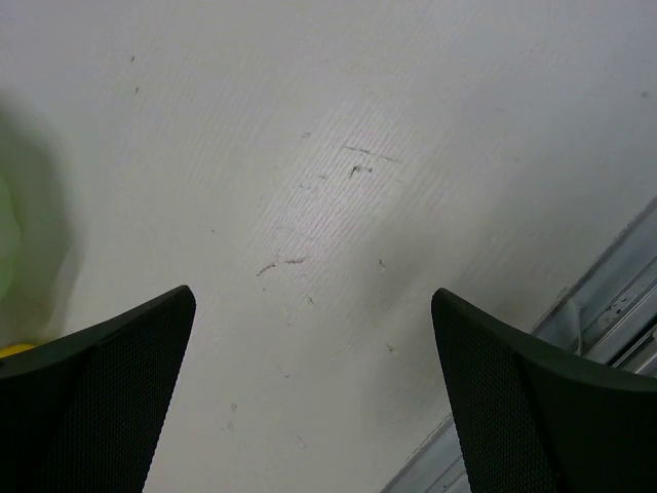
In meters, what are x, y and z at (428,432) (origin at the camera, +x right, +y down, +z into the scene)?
(0.057, 0.102, 0.227)

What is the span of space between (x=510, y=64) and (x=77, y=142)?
0.957 feet

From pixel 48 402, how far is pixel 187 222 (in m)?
0.203

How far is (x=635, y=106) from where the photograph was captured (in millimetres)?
178

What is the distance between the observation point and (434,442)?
8.90 inches

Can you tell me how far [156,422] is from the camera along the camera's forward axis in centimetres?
12.1

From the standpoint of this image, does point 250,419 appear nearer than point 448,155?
No

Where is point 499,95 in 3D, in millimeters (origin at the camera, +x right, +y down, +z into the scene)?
(84, -77, 196)

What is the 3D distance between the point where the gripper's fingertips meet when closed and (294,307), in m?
0.100

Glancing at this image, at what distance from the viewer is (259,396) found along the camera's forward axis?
0.862 ft

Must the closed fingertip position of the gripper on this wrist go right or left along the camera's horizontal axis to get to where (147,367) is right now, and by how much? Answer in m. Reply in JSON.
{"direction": "left", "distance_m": 0.045}

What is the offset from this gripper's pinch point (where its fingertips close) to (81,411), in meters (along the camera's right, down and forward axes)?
(-0.046, 0.017, -0.065)

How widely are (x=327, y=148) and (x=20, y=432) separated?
19.1cm

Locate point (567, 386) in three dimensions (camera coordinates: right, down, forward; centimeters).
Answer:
(4.0, 2.2, 6.7)

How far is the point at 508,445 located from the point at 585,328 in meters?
0.137

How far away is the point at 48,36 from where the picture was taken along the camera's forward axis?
11.47 inches

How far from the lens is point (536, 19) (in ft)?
0.614

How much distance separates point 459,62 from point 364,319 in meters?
0.145

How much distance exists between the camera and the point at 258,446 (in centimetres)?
26.7

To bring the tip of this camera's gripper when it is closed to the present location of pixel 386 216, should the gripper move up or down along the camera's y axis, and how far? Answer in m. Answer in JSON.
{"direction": "up", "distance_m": 0.037}

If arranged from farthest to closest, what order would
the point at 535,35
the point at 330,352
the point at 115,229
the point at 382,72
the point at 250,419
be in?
the point at 115,229
the point at 250,419
the point at 330,352
the point at 382,72
the point at 535,35

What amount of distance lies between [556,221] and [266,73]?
0.178 m

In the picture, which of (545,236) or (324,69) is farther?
(324,69)

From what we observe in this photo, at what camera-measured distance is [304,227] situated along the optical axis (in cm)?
23.9

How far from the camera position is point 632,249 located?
184 millimetres

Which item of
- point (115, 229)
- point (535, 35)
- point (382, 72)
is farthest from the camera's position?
point (115, 229)

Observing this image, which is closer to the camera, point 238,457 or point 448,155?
point 448,155
